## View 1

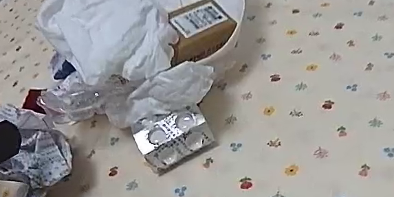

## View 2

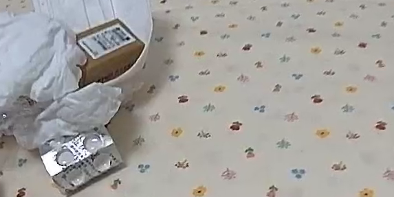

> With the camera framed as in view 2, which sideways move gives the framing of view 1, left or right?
Left.
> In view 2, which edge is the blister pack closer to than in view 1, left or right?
Left.
